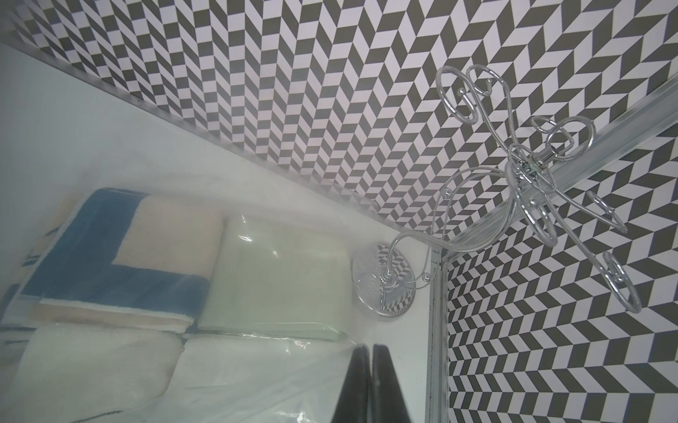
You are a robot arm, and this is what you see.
- Distance of the spot at [245, 283] from the lens? [centimetres] Reply in plain English.
- Depth: 37.1cm.
- Distance of the pale green towel at [279, 278] from the lens? [centimetres] Reply in plain English.
- Depth: 39.8cm.
- Distance of the spot at [224, 114] from the lens? [centimetres] Reply in plain English.
- Depth: 46.8cm.
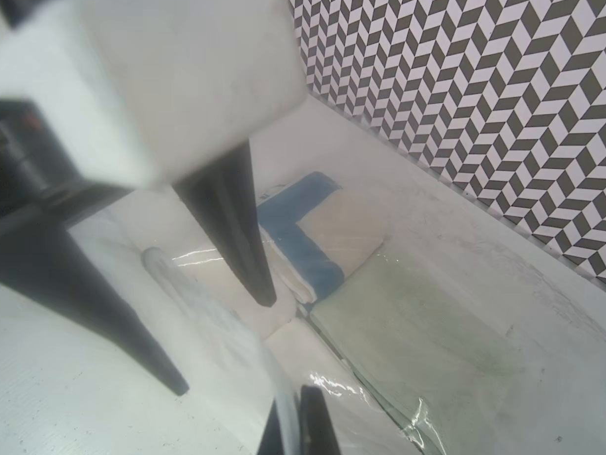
- Distance of the towel at [311, 254] from the lens? [centimetres] Reply in plain English.
- Depth: 49.0cm.
- Distance of the spot at [337, 79] from the lens? [centimetres] Reply in plain English.
- Depth: 66.8cm.
- Distance of the spot at [304, 446] from the lens? [centimetres] Reply in plain English.
- Depth: 7.1cm.
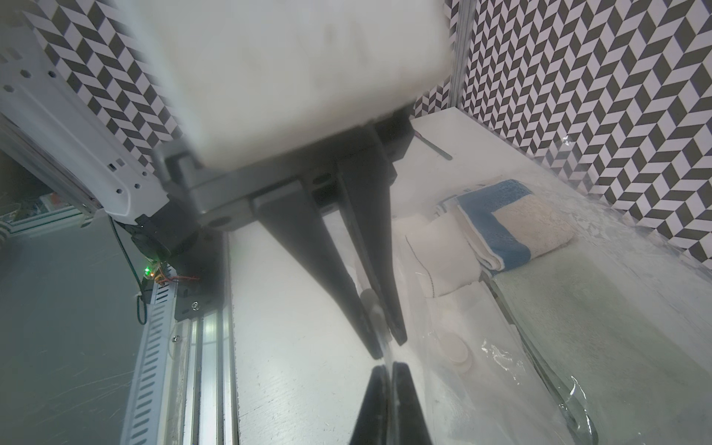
- Distance of the folded towel at [512, 224] from the lens? [centimetres] Reply in plain English.
- Depth: 46.9cm.
- Distance of the spot at [95, 216] from the lens? [centimetres] Reply in plain English.
- Depth: 53.9cm.
- Distance of the spot at [582, 183] from the lens? [centimetres] Reply in plain English.
- Depth: 51.0cm.
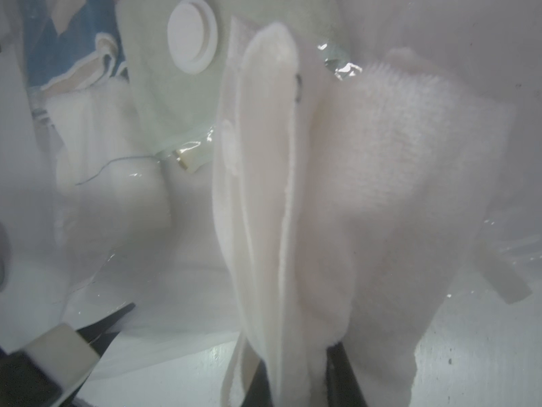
- Distance of the folded white towel at [388, 158] from the lens? [centimetres] Reply in plain English.
- Depth: 6.9cm.
- Distance of the spot at [444, 51] from the lens? [centimetres] Reply in plain English.
- Depth: 14.8cm.
- Distance of the spot at [58, 283] from the lens? [centimetres] Reply in plain English.
- Depth: 34.5cm.
